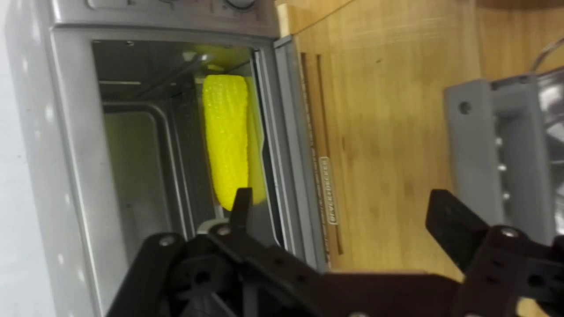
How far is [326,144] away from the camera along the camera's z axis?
1.200 ft

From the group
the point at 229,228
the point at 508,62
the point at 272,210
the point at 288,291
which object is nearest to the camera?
the point at 288,291

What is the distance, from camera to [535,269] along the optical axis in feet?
0.36

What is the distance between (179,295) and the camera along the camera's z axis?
4.18 inches

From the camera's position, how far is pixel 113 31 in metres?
0.24

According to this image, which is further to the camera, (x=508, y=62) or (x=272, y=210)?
(x=272, y=210)

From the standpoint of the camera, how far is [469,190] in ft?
0.61

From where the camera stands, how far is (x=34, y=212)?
41.7 cm

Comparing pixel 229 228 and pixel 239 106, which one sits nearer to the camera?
pixel 229 228

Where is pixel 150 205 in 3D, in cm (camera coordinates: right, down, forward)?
(-19.6, 6.8, 48.3)

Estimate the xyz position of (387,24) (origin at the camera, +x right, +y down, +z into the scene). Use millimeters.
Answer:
(98, -125, 300)

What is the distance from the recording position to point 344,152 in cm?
35.2

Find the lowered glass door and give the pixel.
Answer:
(302, 158)

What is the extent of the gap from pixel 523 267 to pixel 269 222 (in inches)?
10.82

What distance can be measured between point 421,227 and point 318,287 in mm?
254

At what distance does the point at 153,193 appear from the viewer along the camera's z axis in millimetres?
488

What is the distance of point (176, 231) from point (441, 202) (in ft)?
1.42

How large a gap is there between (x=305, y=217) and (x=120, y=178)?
0.28m
